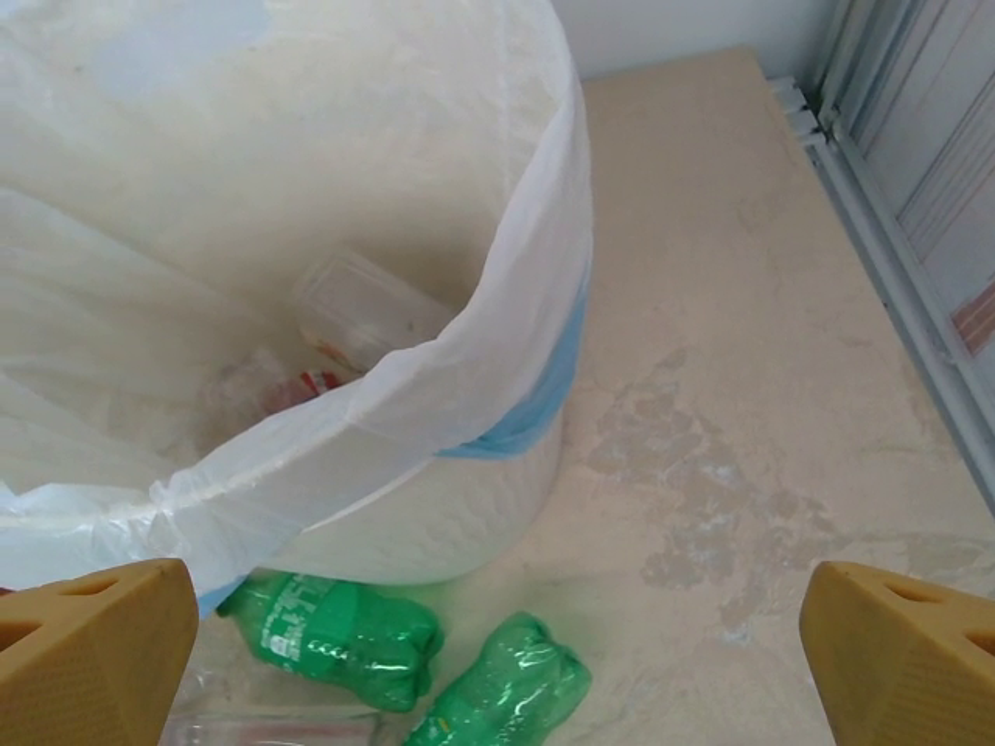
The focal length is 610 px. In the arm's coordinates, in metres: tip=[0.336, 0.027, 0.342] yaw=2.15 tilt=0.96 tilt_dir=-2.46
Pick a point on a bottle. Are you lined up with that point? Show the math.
Bottle: pixel (526, 683)
Going straight down, the gripper lands at: (574, 664)
Offset right in the image ≈ -0.027 m
Offset up in the image ≈ -0.010 m
Image right, in the arm's axes = (cos(yaw), sin(yaw)) = (cos(2.15), sin(2.15)) = (-0.547, 0.837)
Image up, in the arm's axes = (-sin(yaw), cos(yaw)) = (-0.837, -0.547)
Move = offset right · image right + offset up · image up = -0.027 · (-0.547, 0.837) + (-0.010) · (-0.837, -0.547) = (0.023, -0.017) m
New position = tip + move = (0.336, 0.027) + (0.023, -0.017) = (0.359, 0.010) m
Length of the move = √(0.023² + (-0.017)²) = 0.029 m
Lined up (within 0.02 m)? 0.029 ≥ 0.02, so no
